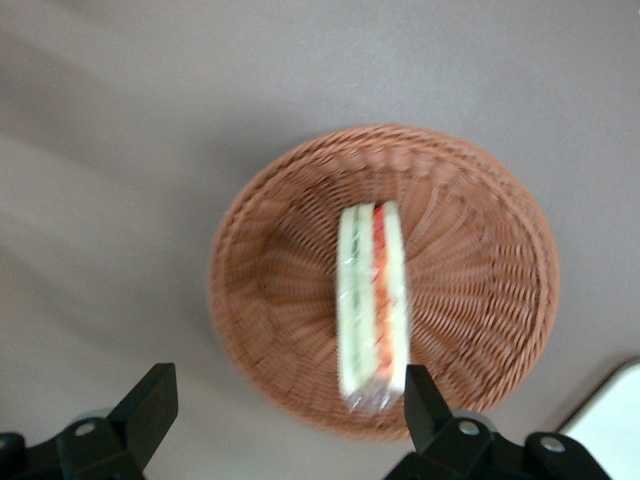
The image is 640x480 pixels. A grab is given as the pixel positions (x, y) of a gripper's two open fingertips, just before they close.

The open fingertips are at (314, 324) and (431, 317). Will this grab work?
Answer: Yes

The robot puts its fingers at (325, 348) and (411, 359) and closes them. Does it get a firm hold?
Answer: Yes

